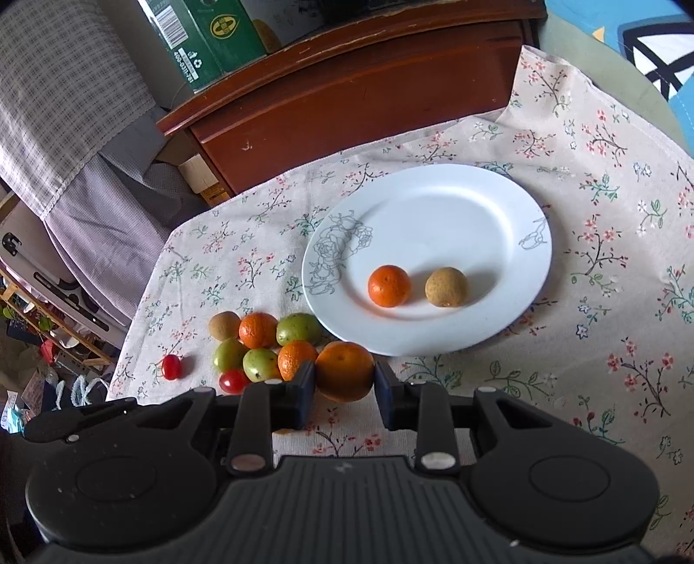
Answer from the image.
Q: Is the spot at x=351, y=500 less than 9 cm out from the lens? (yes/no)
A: Yes
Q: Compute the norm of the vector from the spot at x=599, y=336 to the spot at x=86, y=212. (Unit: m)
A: 0.760 m
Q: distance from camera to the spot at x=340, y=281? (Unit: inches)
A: 10.2 in
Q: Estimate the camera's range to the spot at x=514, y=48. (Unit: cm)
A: 24.8 cm
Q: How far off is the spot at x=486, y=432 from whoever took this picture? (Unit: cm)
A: 7.1 cm
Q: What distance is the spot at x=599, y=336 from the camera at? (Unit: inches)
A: 6.1 in
